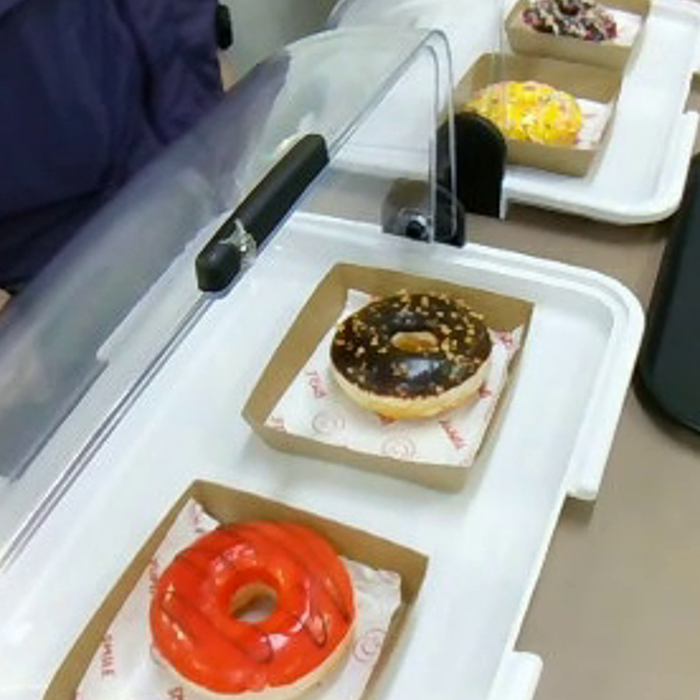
For the red-iced donut near (234, 658) to get to the chocolate donut near (414, 351), it must be dragged across the image to the right.
The way the red-iced donut near (234, 658) must go, vertically in the frame, to land at the chocolate donut near (414, 351) is up.
